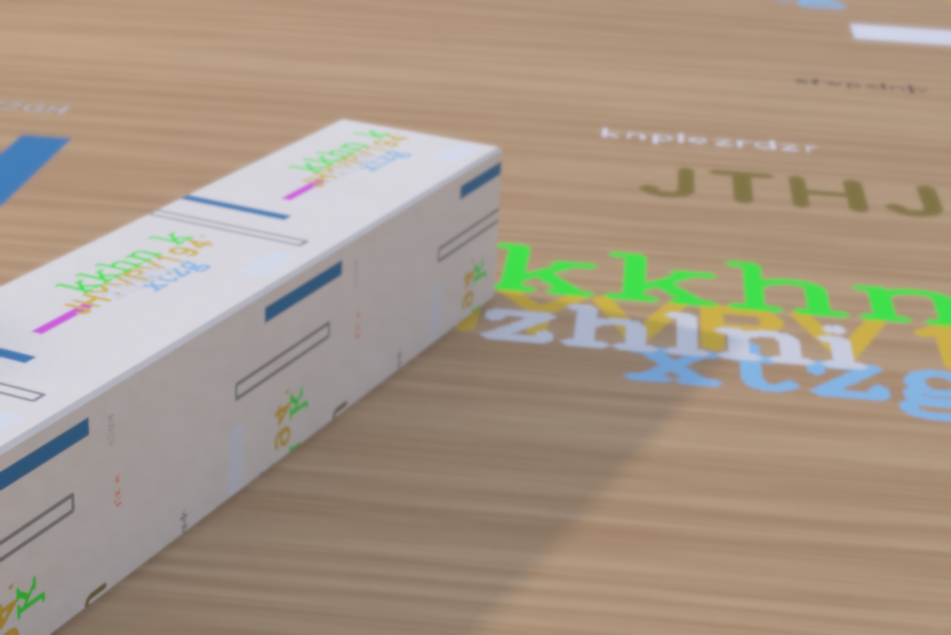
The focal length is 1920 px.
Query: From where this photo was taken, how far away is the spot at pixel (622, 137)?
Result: 58 cm
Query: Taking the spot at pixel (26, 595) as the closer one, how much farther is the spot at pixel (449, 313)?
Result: 13 cm
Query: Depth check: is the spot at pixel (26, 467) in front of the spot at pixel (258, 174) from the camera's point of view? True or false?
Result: true
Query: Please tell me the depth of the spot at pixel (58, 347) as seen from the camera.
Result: 32 cm
